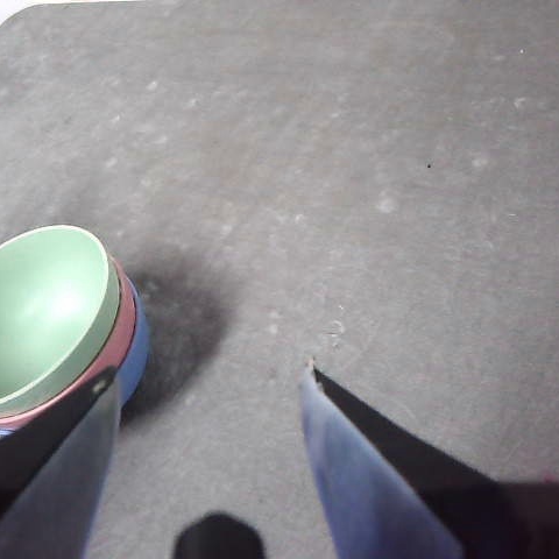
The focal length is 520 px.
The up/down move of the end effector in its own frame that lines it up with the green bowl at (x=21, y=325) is 13 cm down.
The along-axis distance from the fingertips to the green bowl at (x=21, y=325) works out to 28 cm.
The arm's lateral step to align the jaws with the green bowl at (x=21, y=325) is 16 cm to the left.
